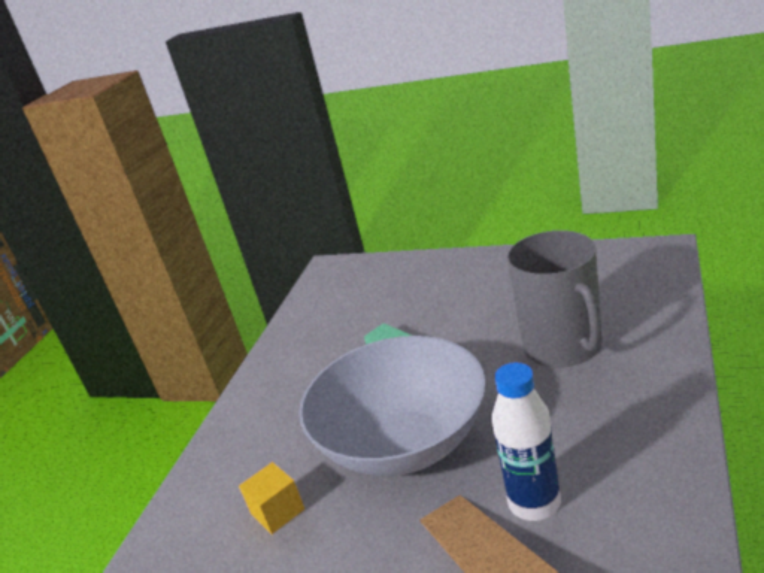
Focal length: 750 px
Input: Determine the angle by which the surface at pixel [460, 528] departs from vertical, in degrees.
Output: about 77 deg
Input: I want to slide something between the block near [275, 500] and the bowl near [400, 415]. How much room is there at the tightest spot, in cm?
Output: about 3.6 centimeters
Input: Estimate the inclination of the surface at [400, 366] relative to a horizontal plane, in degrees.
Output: about 58 deg
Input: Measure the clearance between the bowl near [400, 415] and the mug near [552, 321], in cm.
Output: about 8.1 centimeters
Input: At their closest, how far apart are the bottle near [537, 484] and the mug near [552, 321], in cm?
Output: about 15.9 centimeters
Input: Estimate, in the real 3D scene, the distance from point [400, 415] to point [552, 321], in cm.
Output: about 19.2 centimeters
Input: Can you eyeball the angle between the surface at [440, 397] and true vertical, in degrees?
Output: about 50 deg
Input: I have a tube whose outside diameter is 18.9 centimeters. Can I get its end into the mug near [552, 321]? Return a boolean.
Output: false
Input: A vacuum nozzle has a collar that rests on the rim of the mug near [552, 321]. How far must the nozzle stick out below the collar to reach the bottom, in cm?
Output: about 11.9 centimeters
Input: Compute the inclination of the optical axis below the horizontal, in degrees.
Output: about 30 deg
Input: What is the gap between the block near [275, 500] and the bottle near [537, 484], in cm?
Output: about 19.6 centimeters
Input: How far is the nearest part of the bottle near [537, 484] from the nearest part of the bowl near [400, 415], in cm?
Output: about 4.1 centimeters
